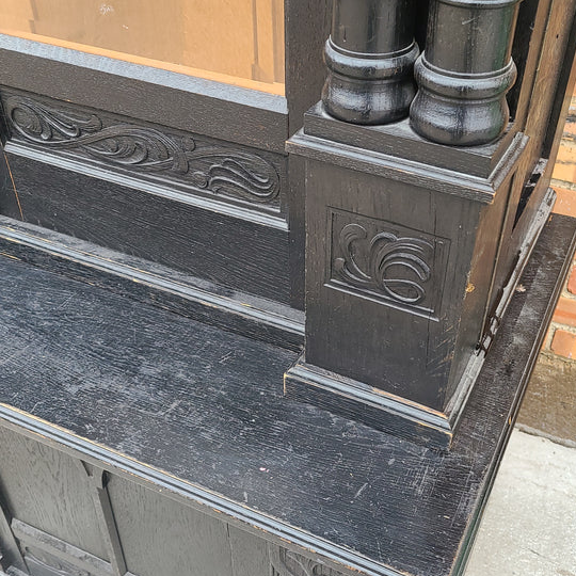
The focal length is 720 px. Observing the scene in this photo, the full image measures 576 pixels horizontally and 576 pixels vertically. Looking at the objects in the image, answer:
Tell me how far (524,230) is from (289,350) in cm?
52

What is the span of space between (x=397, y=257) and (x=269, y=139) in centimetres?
27

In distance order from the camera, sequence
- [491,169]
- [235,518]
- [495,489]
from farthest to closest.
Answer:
[495,489], [235,518], [491,169]

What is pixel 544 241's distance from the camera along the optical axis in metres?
1.47

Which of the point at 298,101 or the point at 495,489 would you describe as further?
the point at 495,489

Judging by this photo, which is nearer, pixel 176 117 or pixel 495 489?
pixel 176 117

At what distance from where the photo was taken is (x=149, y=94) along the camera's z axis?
1069mm

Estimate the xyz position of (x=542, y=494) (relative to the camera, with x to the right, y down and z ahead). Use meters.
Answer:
(0.68, 0.55, 1.89)

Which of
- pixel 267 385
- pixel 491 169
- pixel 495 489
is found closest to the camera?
pixel 491 169

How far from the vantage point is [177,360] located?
3.82 ft

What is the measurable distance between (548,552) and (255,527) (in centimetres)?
113

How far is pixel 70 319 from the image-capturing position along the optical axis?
1242 mm

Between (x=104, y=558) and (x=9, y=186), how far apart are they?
29.2 inches

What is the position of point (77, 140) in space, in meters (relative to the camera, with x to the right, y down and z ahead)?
(-0.34, -0.24, 1.20)

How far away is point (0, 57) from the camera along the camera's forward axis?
115cm

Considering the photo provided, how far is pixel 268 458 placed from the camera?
101 centimetres

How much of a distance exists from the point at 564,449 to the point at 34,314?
4.89 feet

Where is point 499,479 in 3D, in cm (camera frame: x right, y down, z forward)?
(58, 52, 193)

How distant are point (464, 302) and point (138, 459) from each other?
0.50 m

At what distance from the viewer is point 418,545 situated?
886 mm

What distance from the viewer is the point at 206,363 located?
45.6 inches

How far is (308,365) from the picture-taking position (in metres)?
1.06

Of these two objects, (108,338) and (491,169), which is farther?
(108,338)
